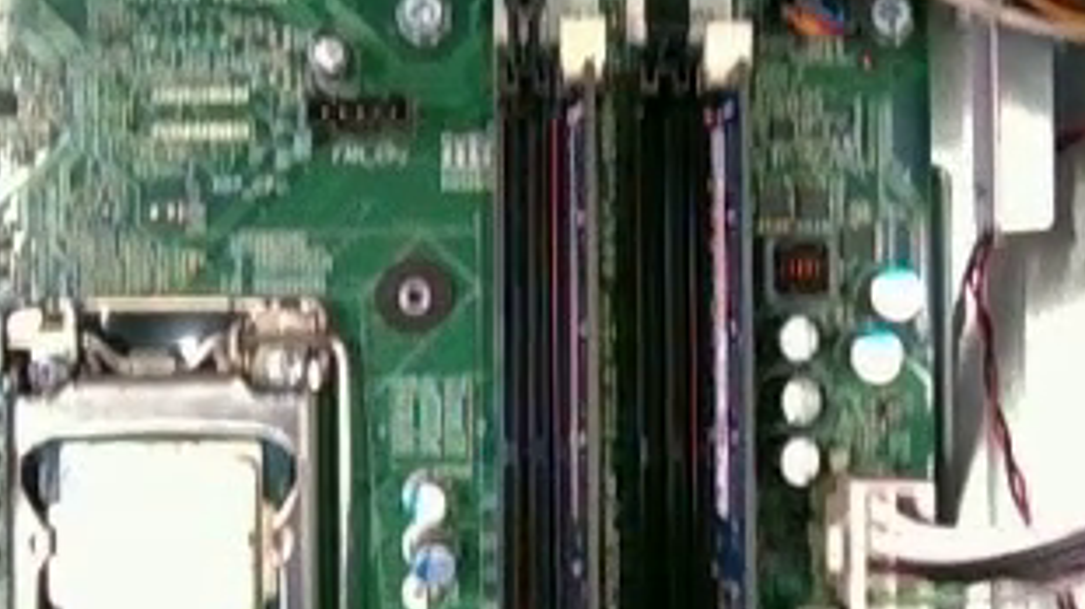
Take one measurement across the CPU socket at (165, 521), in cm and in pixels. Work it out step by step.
True size ≈ 4.4 cm
Edges: (12, 521), (309, 521)
Apparent size = 309 − 12 = 297 px
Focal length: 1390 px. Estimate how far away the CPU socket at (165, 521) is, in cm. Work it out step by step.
Depth = focal length × true size ÷ apparent size = 1390 × 4.4 ÷ 297 = 20.6 cm
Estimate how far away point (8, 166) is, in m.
0.214
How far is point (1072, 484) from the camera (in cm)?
23.2
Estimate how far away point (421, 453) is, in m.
0.214
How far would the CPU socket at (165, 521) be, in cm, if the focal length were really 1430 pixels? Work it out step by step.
Depth = focal length × true size ÷ apparent size = 1430 × 4.4 ÷ 297 = 21.2 cm
